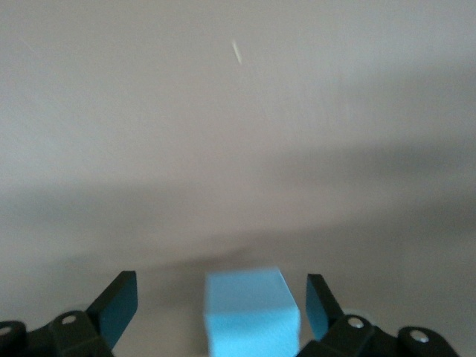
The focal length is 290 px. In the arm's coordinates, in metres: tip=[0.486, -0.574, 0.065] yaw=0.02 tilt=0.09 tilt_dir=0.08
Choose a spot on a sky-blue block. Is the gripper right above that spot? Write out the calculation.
Sky-blue block: at (251, 313)
Spot straight below the gripper: (220, 254)
Offset right in the picture ≈ 0.017 m
Offset up in the picture ≈ -0.019 m
Picture right, in the arm's axes = (cos(yaw), sin(yaw)) = (cos(0.02), sin(0.02)) = (1.000, 0.020)
Picture up, in the arm's axes = (-sin(yaw), cos(yaw)) = (-0.020, 1.000)
Move = offset right · picture right + offset up · picture up = 0.017 · (1.000, 0.020) + (-0.019) · (-0.020, 1.000) = (0.017, -0.019) m
Target = tip + move = (0.486, -0.574) + (0.017, -0.019) = (0.503, -0.593) m
Length of the move = √(0.017² + (-0.019)²) = 0.025 m
Lined up (within 0.02 m)? 0.025 ≥ 0.02, so no
